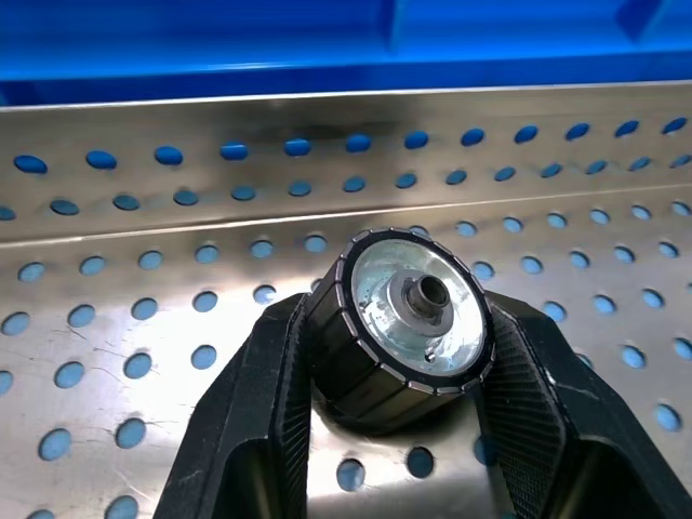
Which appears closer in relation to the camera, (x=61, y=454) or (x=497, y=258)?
(x=61, y=454)

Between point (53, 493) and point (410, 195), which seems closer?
point (53, 493)

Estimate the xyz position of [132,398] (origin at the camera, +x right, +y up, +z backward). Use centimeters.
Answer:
(-4.8, -3.2, -9.6)

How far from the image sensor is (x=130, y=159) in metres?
0.105

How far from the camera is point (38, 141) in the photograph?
9.7cm

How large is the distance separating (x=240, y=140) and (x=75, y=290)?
59 millimetres

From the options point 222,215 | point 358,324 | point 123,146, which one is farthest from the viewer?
point 222,215

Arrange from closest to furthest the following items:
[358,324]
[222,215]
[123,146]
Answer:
[358,324] → [123,146] → [222,215]

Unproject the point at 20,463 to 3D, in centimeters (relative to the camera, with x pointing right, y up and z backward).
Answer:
(-6.6, -4.2, -8.5)

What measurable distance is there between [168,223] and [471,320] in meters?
0.088

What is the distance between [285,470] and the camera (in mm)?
64

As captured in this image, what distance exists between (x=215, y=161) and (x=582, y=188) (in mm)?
122

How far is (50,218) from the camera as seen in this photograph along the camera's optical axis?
113 millimetres

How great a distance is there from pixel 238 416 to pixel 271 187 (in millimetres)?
72

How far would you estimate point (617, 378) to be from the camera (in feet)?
0.362

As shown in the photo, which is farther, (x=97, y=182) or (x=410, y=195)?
(x=410, y=195)

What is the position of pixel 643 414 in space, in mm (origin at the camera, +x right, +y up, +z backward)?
(76, -39, -105)

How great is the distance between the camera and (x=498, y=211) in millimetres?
141

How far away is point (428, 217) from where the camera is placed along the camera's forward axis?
0.136 meters

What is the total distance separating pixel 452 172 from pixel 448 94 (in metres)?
0.028

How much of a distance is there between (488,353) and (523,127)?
0.071 m

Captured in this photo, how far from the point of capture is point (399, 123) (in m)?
0.112

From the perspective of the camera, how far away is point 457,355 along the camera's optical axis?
0.269ft
